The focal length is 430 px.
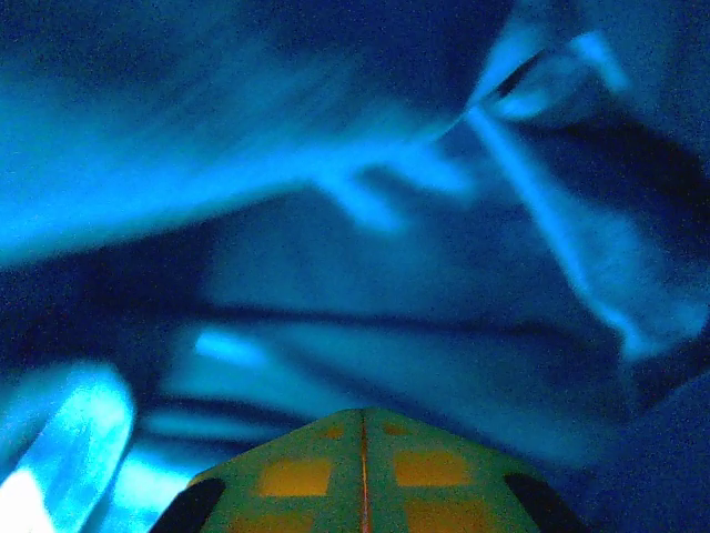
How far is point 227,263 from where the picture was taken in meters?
0.168

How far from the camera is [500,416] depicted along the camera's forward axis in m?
0.135

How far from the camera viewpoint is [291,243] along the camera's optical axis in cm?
16.3

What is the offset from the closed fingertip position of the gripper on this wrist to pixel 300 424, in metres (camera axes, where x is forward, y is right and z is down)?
(0.057, -0.021, 0.020)

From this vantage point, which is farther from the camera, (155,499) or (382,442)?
(155,499)

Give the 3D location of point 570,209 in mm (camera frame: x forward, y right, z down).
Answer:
(141, 70, -19)

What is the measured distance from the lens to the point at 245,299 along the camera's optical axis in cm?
16.3

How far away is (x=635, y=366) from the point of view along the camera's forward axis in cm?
13.0

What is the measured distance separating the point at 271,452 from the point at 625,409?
111 millimetres

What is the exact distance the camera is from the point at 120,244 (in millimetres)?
180

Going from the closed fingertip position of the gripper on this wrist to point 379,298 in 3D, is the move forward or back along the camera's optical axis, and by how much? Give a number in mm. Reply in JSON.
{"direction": "forward", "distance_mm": 58}

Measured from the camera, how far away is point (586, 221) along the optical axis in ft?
0.458

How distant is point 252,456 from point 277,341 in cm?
8.8

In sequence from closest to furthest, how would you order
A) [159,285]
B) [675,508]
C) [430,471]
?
[430,471], [675,508], [159,285]

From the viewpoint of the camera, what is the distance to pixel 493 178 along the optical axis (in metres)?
0.150

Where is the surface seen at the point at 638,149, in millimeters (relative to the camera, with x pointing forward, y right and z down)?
(140, 91, -38)

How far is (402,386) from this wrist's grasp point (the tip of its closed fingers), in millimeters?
53

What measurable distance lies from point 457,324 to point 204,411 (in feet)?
0.320

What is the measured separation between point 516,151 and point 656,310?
0.067 metres

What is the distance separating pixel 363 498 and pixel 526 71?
147 millimetres

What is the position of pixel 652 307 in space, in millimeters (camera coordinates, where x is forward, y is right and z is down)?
(131, 90, 13)

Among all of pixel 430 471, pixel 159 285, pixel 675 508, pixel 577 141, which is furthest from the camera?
pixel 159 285

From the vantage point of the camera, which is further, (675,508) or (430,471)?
(675,508)

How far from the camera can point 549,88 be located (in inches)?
5.79

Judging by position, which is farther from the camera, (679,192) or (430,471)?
(679,192)

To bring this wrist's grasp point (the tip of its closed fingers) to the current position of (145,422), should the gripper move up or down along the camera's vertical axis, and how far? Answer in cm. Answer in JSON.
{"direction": "down", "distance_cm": 2.4}

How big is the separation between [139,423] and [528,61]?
0.644 feet
